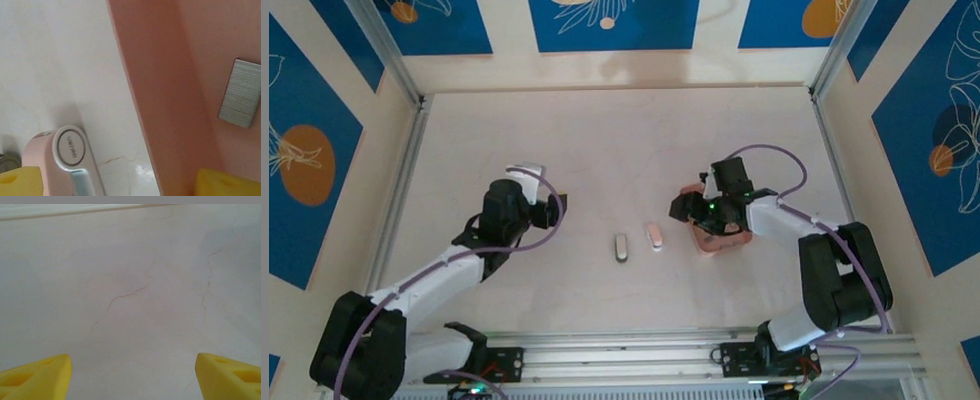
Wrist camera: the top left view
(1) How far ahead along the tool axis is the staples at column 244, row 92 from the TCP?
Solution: 0.023 meters
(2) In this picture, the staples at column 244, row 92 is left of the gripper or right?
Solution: right
